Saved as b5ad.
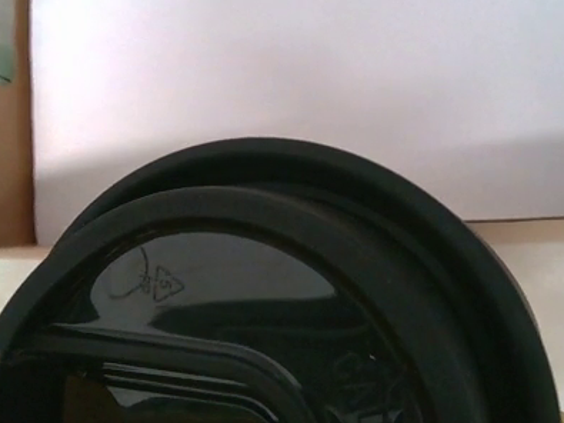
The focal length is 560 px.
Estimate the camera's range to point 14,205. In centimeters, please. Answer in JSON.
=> {"answer_cm": 20.5}
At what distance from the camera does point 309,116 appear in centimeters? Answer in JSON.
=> {"answer_cm": 19.1}
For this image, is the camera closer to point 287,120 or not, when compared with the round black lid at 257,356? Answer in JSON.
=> {"answer": false}
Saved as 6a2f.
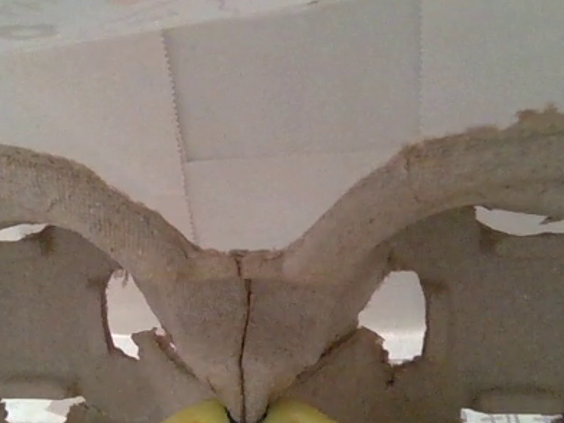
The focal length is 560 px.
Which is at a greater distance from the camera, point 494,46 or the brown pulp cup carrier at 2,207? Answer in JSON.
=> {"answer": "point 494,46"}
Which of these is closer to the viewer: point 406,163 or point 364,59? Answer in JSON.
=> {"answer": "point 406,163"}
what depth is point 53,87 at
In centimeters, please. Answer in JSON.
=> {"answer_cm": 17.7}
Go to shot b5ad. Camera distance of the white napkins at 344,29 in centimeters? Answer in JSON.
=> {"answer_cm": 18.4}
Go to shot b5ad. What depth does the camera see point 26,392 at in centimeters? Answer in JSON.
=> {"answer_cm": 7.6}
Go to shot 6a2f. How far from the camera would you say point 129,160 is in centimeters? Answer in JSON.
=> {"answer_cm": 18.4}
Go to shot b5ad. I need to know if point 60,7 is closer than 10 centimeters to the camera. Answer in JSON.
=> {"answer": false}
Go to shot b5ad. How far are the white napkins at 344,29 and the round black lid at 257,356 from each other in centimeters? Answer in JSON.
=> {"answer_cm": 14.0}
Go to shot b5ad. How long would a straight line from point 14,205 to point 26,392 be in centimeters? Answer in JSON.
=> {"answer_cm": 14.6}
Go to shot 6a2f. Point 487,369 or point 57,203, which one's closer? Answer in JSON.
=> {"answer": "point 57,203"}
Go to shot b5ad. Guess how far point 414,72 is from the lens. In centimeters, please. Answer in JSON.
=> {"answer_cm": 18.1}
